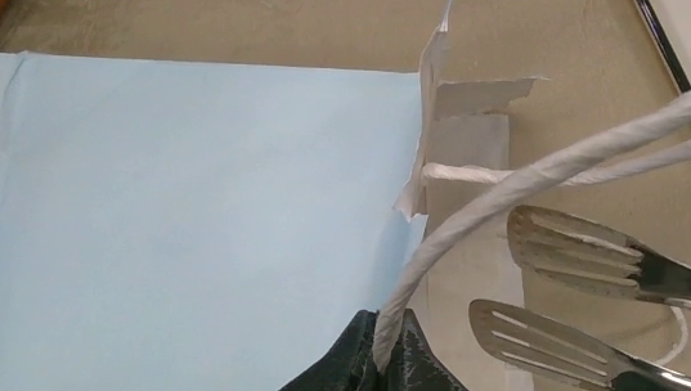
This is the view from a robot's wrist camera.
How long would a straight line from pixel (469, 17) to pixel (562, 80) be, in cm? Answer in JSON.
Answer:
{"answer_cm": 7.0}
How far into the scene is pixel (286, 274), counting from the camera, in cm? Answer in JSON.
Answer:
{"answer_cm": 33.0}
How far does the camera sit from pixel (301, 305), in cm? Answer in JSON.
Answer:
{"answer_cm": 32.4}
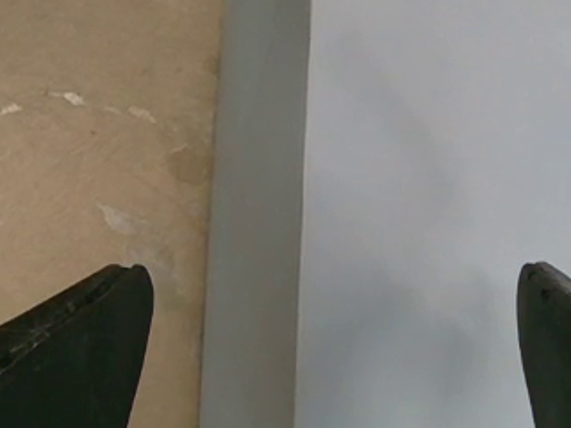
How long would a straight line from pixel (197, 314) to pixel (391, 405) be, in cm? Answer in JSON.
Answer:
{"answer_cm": 11.0}
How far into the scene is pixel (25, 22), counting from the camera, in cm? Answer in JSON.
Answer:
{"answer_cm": 25.5}
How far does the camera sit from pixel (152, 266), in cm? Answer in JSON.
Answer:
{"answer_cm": 26.5}
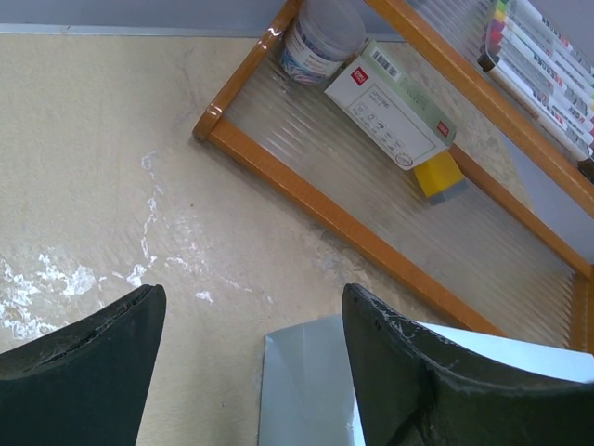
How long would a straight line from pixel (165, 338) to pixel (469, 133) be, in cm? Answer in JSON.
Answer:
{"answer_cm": 44.5}
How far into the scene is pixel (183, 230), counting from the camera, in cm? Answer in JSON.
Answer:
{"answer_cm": 28.7}
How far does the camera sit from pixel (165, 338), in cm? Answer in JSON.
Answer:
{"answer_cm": 25.9}
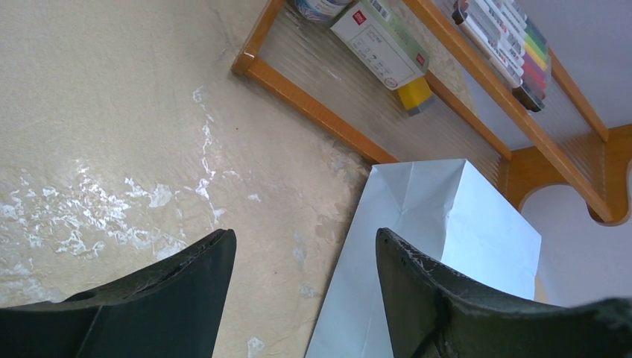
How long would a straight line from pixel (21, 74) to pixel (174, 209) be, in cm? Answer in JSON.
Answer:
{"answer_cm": 13.9}
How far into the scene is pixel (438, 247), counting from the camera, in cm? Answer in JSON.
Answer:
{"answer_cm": 26.0}
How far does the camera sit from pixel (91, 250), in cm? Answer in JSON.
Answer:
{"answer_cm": 23.0}
